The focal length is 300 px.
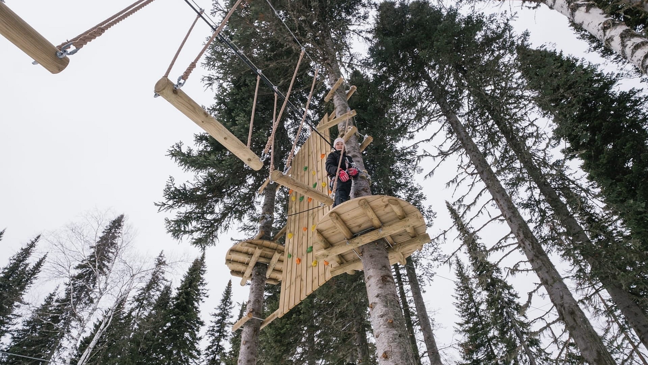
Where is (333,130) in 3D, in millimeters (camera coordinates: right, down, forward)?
(278, -1506, 8797)

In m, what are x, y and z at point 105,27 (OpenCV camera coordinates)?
(-1.55, -1.10, 2.16)

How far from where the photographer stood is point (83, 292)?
13977 mm

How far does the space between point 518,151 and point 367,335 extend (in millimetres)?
6675

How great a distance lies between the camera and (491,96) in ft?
24.1

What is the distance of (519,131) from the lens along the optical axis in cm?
736

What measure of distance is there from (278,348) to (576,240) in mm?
6968

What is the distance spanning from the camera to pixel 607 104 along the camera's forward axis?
7547 mm

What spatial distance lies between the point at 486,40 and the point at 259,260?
8276 millimetres

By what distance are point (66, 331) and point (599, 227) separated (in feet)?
45.3

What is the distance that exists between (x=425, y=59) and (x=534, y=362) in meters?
10.9

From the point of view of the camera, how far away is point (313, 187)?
5648 mm

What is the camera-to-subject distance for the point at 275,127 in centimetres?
370

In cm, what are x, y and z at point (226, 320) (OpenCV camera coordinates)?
(-575, 810, 1794)

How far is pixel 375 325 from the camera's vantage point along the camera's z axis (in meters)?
2.95

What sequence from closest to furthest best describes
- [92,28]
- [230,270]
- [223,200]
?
[92,28], [230,270], [223,200]

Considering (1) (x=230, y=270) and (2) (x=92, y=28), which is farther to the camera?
(1) (x=230, y=270)

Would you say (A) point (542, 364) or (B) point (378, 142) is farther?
(A) point (542, 364)

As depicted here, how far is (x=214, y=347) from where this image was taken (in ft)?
54.4

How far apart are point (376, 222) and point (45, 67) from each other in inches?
117

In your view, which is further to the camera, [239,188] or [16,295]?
[16,295]

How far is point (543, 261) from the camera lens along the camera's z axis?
5281 millimetres

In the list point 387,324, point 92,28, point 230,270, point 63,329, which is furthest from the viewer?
point 63,329
